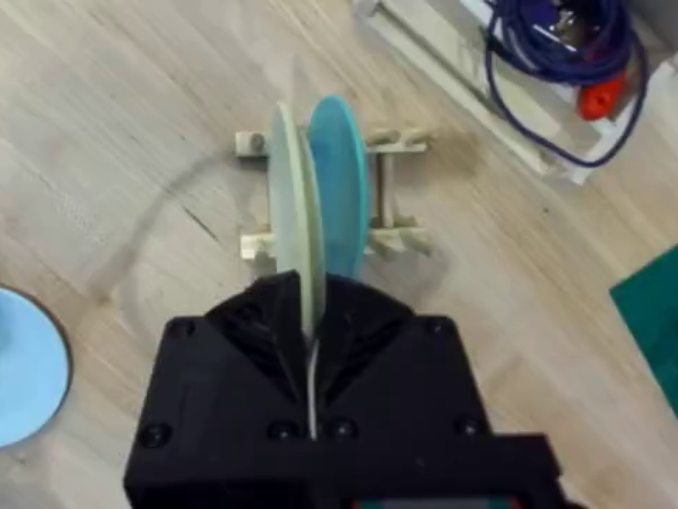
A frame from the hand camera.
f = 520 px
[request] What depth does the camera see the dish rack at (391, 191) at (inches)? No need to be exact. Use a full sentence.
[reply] The dish rack at (391, 191) sits 14 in from the camera.
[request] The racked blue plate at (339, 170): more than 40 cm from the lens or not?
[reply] No.
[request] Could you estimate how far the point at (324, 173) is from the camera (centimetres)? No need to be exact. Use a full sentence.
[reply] The depth of the point at (324, 173) is 29 cm.
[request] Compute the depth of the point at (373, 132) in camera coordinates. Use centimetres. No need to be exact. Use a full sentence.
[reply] Seen from the camera, the point at (373, 132) lies at a depth of 35 cm.
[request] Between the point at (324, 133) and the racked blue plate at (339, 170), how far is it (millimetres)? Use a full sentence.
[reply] The real-world distance between the racked blue plate at (339, 170) and the point at (324, 133) is approximately 33 mm.
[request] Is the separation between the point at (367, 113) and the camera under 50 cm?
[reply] Yes.
